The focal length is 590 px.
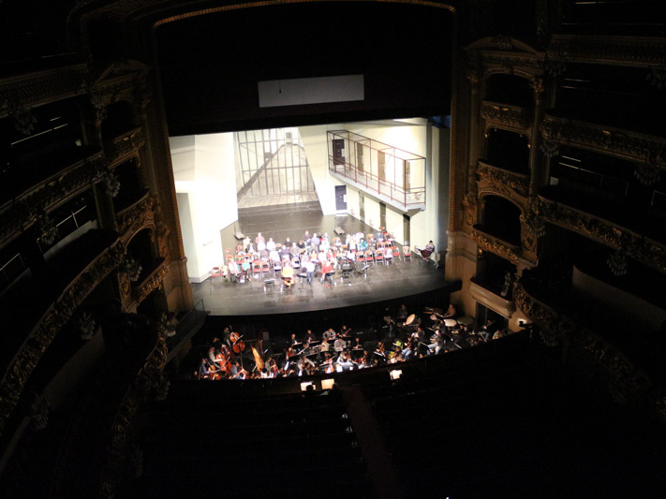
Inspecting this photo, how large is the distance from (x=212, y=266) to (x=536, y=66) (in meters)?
13.4

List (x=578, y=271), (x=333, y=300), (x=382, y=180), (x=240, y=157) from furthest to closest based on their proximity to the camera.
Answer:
(x=240, y=157)
(x=382, y=180)
(x=333, y=300)
(x=578, y=271)

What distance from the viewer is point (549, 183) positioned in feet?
54.6

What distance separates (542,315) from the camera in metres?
14.0

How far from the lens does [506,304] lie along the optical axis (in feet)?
61.5

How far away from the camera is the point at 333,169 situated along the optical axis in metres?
27.6

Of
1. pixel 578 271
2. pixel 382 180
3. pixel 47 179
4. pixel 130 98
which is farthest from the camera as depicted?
pixel 382 180

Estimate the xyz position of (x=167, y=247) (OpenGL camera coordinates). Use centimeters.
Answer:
(-544, 6, -1916)

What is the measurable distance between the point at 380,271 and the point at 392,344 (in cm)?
343

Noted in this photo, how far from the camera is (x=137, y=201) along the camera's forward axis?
1677 centimetres

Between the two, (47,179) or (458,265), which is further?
(458,265)

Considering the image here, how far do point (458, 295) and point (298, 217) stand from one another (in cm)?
1006

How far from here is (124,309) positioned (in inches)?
609

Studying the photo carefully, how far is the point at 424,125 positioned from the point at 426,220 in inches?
141

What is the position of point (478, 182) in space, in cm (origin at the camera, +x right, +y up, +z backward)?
(483, 225, -1957)

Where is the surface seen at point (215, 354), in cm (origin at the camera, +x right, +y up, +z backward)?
(-378, -339, -1888)

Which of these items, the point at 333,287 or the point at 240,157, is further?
the point at 240,157

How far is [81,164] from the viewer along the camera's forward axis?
13.0m

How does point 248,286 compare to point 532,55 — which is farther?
point 248,286

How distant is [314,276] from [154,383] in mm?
9784

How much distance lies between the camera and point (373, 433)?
1403cm

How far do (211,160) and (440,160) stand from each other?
914 centimetres

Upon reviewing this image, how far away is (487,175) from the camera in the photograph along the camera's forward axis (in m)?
18.9
